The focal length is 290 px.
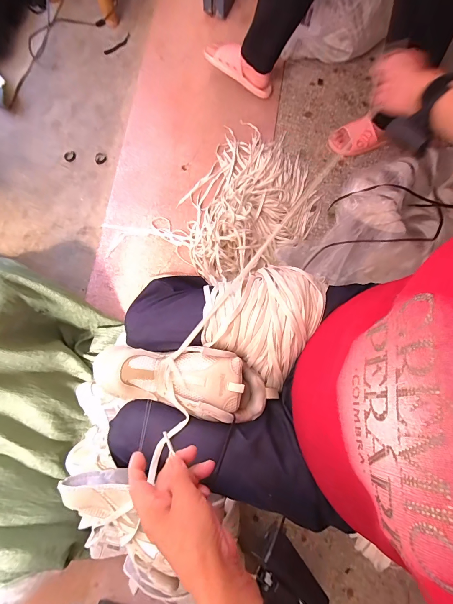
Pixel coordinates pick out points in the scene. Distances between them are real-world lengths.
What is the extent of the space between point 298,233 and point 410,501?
85.1cm

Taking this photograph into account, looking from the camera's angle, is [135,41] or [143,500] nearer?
[143,500]

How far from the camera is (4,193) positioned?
96.8cm

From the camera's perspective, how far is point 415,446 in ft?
0.529

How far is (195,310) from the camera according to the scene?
431mm

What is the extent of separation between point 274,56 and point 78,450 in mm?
1360

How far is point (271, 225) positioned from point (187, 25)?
2.743 feet

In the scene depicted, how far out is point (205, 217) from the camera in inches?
36.62

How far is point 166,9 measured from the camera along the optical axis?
117.0 cm

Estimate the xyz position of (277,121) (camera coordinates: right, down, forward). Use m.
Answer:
(0.177, -0.620, 1.031)

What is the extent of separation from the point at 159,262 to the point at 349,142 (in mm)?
744

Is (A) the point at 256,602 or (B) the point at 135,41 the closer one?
(A) the point at 256,602

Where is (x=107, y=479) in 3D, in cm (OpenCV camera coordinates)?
(-16.8, 25.3, 41.1)

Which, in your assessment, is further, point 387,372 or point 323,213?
point 323,213

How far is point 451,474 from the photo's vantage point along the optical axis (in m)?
0.143

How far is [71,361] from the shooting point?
2.484 ft

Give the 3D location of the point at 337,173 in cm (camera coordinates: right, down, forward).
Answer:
(37.5, -43.1, 99.5)

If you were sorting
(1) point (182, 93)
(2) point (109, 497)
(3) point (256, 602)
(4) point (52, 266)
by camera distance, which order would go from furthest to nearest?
(1) point (182, 93), (4) point (52, 266), (2) point (109, 497), (3) point (256, 602)

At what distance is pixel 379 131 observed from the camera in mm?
972

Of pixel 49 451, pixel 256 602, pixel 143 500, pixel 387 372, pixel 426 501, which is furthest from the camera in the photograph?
pixel 49 451

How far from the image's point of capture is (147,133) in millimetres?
1003

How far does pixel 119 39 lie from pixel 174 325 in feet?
4.055

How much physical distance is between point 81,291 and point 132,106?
659 millimetres
